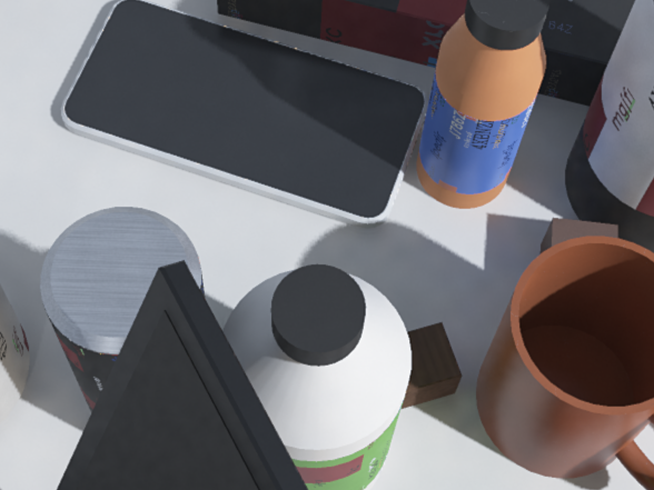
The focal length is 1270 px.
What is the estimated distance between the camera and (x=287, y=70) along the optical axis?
23.55 inches

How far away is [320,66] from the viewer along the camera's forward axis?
60.0 cm

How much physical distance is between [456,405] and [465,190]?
95 mm

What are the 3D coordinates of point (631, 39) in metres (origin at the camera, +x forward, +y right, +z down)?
(0.477, 0.115, -0.077)

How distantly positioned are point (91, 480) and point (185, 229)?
17.0 cm

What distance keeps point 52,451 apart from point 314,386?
0.163m

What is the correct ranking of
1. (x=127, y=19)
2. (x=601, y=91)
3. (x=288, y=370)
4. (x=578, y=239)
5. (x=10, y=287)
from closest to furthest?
(x=288, y=370)
(x=578, y=239)
(x=601, y=91)
(x=10, y=287)
(x=127, y=19)

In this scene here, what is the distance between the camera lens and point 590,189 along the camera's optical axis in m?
0.556

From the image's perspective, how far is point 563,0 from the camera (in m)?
0.584

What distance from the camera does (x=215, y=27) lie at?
0.607 meters

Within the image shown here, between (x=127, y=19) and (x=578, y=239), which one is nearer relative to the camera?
(x=578, y=239)

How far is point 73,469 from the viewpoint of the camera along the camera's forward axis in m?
0.438

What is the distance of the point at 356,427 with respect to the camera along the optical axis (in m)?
0.425

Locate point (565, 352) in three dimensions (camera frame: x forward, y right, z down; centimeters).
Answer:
(54.8, 10.3, 4.7)

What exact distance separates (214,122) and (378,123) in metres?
0.076

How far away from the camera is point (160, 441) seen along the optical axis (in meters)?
0.369
